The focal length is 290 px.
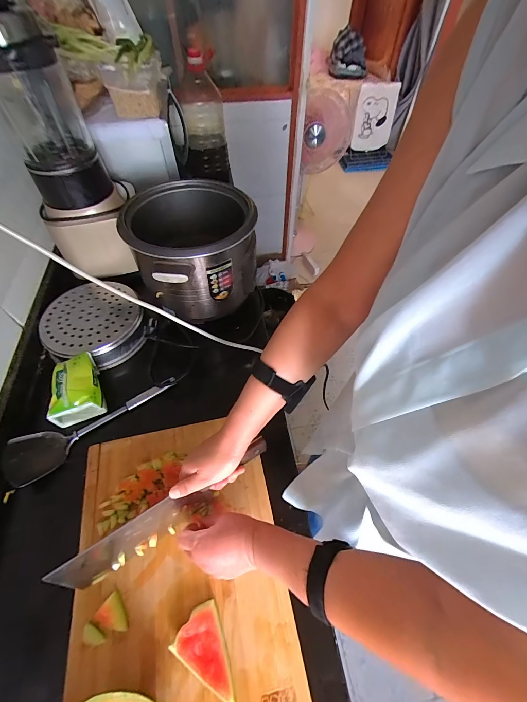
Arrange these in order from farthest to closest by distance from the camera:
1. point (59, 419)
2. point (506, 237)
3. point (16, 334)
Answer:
1. point (16, 334)
2. point (59, 419)
3. point (506, 237)

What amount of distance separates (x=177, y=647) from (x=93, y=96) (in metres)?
0.983

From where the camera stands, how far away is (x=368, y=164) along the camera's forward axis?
240.2cm

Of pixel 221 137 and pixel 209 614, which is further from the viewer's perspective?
pixel 221 137

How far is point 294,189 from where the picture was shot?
1384 mm

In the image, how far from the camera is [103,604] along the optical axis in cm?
39.8

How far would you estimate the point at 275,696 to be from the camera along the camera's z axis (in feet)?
1.186

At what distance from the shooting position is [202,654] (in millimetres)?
366

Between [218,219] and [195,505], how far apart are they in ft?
2.034

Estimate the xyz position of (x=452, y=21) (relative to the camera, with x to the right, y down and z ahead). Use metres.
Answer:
(1.143, -1.998, 1.787)

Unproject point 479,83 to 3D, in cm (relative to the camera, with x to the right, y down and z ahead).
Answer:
(11.1, -13.8, 15.2)

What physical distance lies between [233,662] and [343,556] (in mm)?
228

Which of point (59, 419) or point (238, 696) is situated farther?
point (59, 419)

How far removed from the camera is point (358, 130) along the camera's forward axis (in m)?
2.212

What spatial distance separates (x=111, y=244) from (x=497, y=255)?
2.447ft

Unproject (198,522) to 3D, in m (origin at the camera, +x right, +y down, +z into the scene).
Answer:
(-0.100, 0.267, 0.457)

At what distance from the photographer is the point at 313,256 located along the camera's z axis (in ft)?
6.012

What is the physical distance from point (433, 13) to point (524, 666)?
2.790 m

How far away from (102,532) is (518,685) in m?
0.498

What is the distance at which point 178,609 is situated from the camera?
1.327 feet

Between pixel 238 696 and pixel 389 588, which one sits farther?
pixel 238 696

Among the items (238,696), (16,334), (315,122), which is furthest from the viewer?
(315,122)

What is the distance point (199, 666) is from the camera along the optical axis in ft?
1.178
